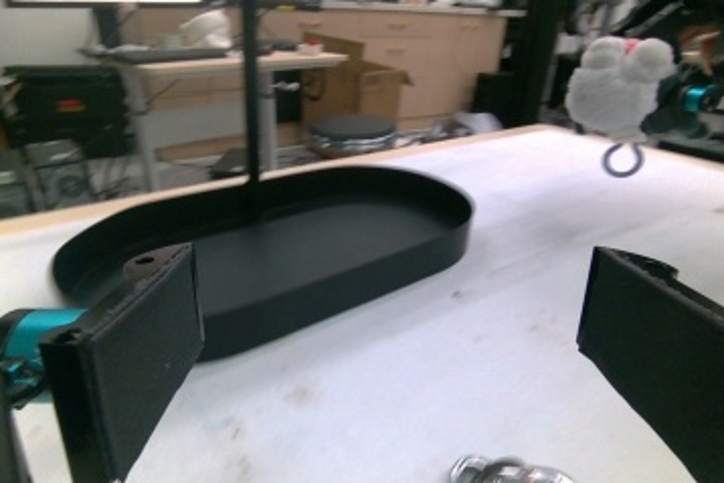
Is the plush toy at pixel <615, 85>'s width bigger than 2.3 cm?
Yes
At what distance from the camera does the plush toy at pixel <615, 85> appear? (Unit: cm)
26.3
